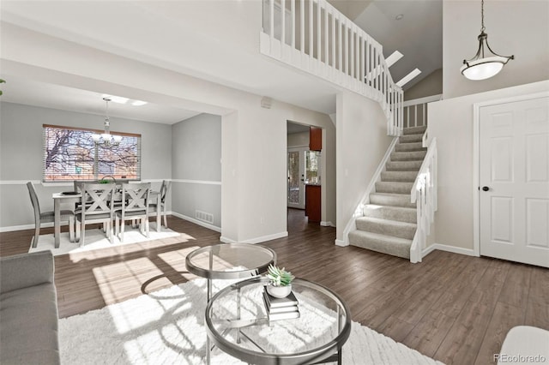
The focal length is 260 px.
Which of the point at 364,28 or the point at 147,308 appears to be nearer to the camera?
the point at 147,308

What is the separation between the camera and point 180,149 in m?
6.93

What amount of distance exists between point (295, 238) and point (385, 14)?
5.02 meters

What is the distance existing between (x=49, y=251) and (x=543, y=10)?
634 cm

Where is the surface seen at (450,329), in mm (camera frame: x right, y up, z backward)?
(1316, -1098, -1917)

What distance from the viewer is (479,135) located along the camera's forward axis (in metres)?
3.69

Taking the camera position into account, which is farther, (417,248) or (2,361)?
(417,248)

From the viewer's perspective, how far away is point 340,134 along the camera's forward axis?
13.9 ft

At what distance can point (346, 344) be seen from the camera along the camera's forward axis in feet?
5.58

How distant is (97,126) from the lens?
613 centimetres

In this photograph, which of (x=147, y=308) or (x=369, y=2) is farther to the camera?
(x=369, y=2)

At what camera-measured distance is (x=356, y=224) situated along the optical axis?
14.3 ft

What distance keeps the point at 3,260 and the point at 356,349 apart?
2229 millimetres

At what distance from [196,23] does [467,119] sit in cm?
390

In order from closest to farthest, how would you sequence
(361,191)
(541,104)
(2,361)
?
(2,361), (541,104), (361,191)

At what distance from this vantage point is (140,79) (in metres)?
3.00

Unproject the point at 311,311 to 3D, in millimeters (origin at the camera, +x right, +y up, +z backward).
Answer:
(206, -712, -1416)

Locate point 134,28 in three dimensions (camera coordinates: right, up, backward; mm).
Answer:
(-1248, 1370, -2285)

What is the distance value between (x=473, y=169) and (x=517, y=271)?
1424 mm

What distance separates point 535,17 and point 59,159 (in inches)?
353

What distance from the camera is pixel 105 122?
5.64 m

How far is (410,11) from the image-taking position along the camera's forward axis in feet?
17.5

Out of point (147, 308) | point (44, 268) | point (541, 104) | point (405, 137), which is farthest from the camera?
point (405, 137)
